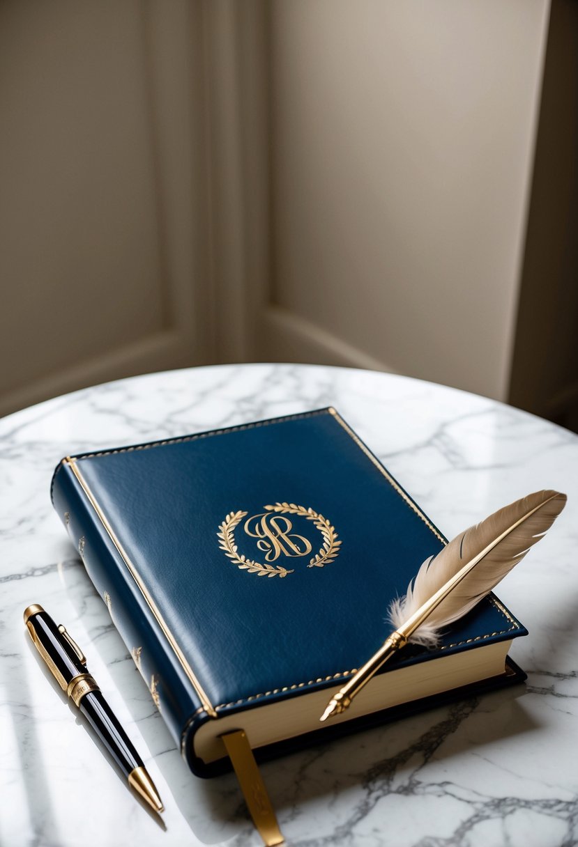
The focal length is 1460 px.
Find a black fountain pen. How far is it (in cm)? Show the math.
Pixel: (88, 698)
Edges: (28, 607), (160, 811)
Size in pixels = √((160 - 28)² + (811 - 607)²) = 243 px
True size ≈ 10.9 cm
Distance = focal length · true size / size in pixels = 1460 · 10.9 / 243 = 65.5 cm
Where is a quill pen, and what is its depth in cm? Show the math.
Pixel: (459, 580)
Edges: (319, 719), (557, 492)
Size in pixels = √((557 - 319)² + (719 - 492)²) = 329 px
True size ≈ 15.0 cm
Distance = focal length · true size / size in pixels = 1460 · 15.0 / 329 = 66.6 cm
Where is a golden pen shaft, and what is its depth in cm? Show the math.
Pixel: (364, 675)
Edges: (322, 720), (401, 634)
Size in pixels = √((401 - 322)² + (720 - 634)²) = 117 px
True size ≈ 5.0 cm
Distance = focal length · true size / size in pixels = 1460 · 5.0 / 117 = 62.4 cm
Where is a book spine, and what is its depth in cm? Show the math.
Pixel: (127, 607)
Edges: (56, 470), (188, 729)
Size in pixels = √((188 - 56)² + (729 - 470)²) = 291 px
True size ≈ 13.3 cm
Distance = focal length · true size / size in pixels = 1460 · 13.3 / 291 = 66.7 cm
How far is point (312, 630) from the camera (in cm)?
64.5
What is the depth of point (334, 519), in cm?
72.3
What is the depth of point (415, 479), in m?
0.816
